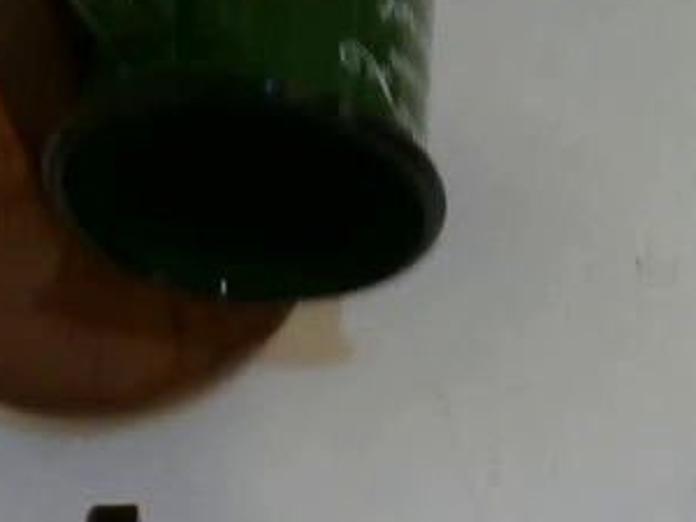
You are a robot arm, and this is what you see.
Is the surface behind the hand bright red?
No, the surface is a pale greyish white.

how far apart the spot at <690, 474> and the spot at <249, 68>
0.185 m

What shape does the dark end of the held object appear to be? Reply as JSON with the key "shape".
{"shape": "oval"}

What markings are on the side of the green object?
It has pale, whitish markings on its side.

